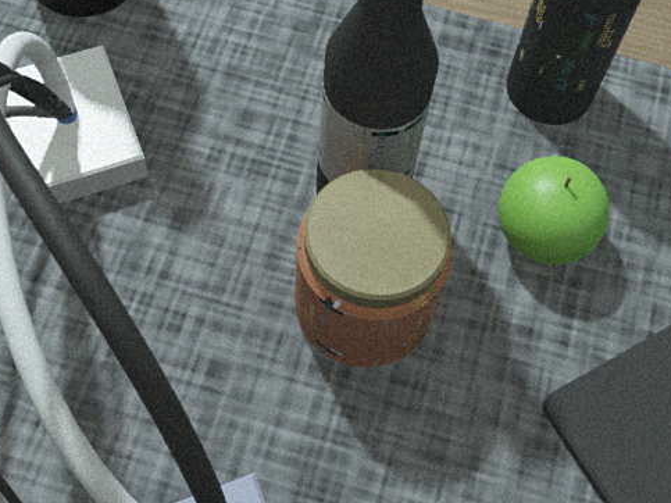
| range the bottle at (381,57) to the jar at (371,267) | 10.6 centimeters. |
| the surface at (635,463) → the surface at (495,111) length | 24.8 centimeters. |
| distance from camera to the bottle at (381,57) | 51.3 centimeters. |
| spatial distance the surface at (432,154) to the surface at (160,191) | 17.8 centimeters. |
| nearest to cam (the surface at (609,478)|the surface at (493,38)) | The surface at (609,478). |
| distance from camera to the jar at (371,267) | 53.5 centimeters. |
